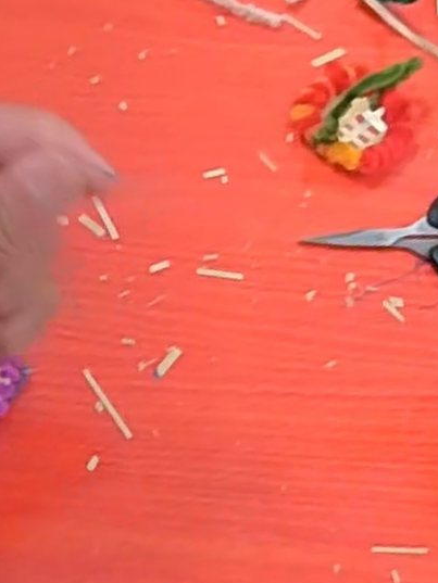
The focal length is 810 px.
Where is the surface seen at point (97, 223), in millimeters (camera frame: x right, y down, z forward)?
(-63, -34, 424)

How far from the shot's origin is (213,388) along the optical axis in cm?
39.3

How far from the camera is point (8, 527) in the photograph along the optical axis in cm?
35.5

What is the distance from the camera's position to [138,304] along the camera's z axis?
1.334 feet

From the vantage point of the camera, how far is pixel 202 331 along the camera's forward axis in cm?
40.4

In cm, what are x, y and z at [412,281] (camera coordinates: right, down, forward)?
(9.6, -0.2, 43.0)

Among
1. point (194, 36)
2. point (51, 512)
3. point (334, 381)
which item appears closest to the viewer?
point (51, 512)

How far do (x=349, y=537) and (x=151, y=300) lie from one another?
0.15 metres

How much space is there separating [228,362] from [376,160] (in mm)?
130

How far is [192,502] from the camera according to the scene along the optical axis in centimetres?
36.9

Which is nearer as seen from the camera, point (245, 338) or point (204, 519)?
point (204, 519)

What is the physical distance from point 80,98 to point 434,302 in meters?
0.21

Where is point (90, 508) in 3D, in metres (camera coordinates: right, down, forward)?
(-0.059, 0.100, 0.362)

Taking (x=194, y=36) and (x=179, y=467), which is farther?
(x=194, y=36)

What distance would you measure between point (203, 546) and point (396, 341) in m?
0.14

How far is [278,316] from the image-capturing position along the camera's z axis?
413 millimetres

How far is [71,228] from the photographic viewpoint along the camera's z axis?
421 millimetres

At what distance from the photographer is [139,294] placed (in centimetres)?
40.9

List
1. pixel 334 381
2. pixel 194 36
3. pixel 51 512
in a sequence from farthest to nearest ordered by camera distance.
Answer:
pixel 194 36, pixel 334 381, pixel 51 512

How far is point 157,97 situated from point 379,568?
0.882ft

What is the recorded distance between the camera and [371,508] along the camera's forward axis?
1.249 feet

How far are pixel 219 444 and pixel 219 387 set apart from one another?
0.03m

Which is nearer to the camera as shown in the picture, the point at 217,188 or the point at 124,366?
the point at 124,366
